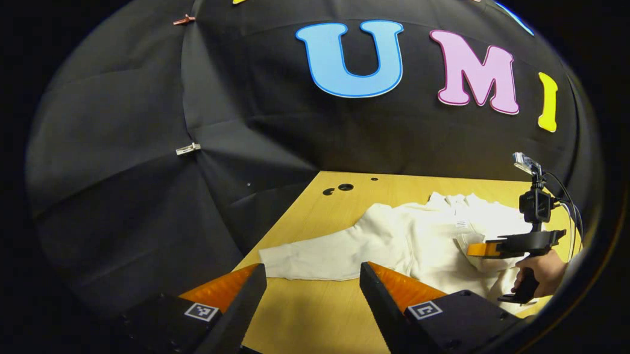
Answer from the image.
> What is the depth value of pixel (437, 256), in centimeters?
About 29.3 centimeters from the camera.
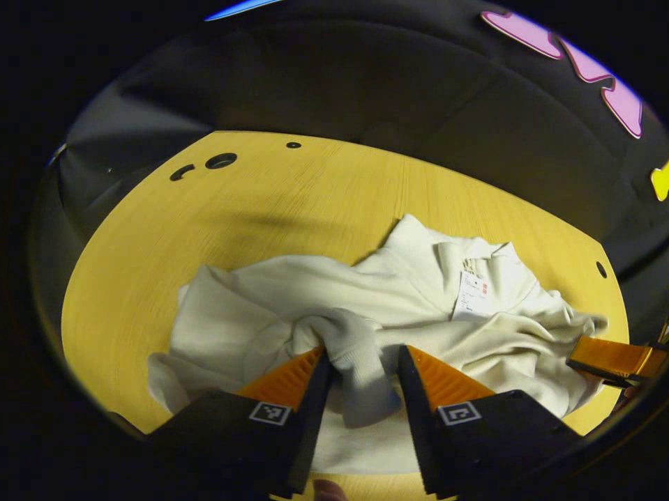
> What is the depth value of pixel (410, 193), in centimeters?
About 27.9 centimeters from the camera.
